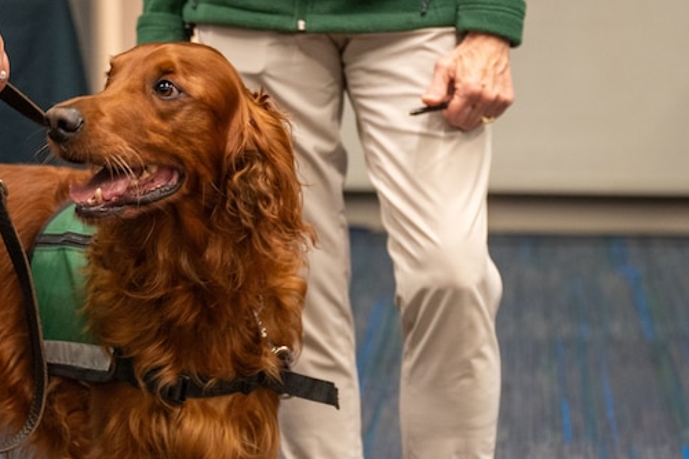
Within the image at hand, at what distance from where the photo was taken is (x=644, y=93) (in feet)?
17.1

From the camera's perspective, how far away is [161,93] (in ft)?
5.69

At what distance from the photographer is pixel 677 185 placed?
5.27m

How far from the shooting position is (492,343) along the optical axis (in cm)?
200

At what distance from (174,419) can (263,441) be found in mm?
133

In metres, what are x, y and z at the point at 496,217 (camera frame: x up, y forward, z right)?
(0.05, 5.43, 0.59)

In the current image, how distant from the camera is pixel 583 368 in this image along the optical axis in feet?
12.1

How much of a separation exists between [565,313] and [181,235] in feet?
8.76

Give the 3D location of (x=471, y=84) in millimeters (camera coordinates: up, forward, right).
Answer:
(199, 1931, 176)

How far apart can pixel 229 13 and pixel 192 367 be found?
55 cm

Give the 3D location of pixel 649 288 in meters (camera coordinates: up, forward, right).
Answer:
(-0.19, 4.56, 1.00)

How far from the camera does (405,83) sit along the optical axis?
6.57 feet

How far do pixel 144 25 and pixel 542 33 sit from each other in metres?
3.25

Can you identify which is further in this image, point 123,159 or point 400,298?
point 400,298

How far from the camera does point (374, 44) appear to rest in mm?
2028

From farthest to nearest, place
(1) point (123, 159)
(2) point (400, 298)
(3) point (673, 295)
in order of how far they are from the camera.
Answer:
(3) point (673, 295) > (2) point (400, 298) > (1) point (123, 159)

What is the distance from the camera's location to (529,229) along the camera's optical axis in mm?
5421

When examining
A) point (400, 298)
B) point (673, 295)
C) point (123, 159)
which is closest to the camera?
point (123, 159)

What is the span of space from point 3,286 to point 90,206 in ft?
1.10

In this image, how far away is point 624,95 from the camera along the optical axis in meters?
5.21

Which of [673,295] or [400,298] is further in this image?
[673,295]

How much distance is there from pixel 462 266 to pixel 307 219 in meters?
0.29

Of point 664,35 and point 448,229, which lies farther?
point 664,35
